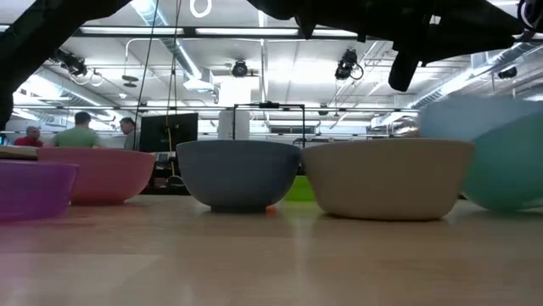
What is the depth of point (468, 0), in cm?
26.4
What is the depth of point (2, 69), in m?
0.357
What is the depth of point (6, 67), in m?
0.359
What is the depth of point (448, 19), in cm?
25.4
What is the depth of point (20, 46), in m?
0.353
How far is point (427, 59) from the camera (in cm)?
30.2
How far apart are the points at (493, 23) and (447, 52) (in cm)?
4.3
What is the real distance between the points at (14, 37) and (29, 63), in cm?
3.4
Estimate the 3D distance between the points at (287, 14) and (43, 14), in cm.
31.0
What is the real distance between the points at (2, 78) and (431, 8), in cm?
52.2
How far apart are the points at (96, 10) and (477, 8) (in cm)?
45.7
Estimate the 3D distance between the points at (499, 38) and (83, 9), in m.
0.494
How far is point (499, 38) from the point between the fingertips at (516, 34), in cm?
1.3
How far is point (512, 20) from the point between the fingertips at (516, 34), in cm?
1.7
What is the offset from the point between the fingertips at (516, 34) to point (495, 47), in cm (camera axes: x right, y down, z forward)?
-1.1, 0.8, 1.1
